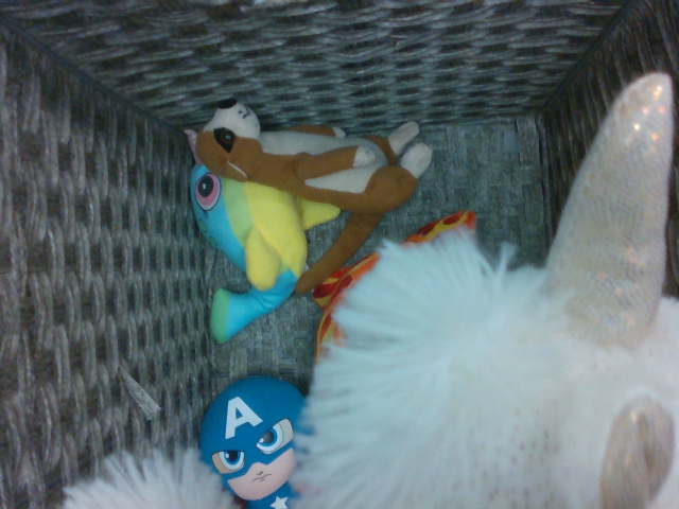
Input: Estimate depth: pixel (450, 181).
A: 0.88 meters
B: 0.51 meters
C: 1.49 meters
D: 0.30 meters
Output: D: 0.30 meters
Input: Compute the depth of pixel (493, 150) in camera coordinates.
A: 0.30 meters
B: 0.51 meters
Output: A: 0.30 meters
